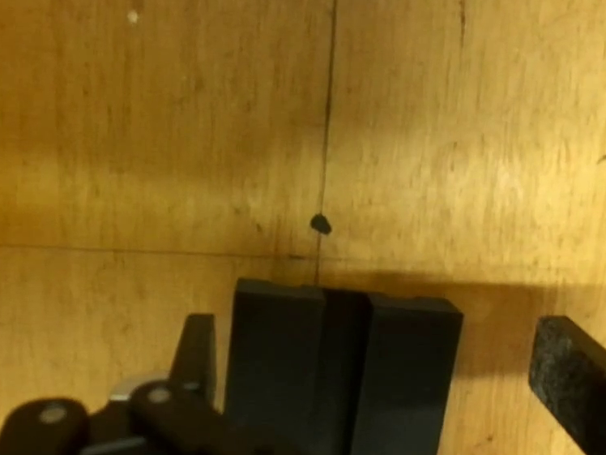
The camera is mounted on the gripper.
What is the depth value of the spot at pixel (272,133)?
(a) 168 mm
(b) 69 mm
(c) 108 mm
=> (a)
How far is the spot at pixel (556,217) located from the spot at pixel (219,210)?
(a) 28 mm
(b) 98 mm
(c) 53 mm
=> (b)
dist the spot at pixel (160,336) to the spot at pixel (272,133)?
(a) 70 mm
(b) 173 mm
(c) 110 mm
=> (a)
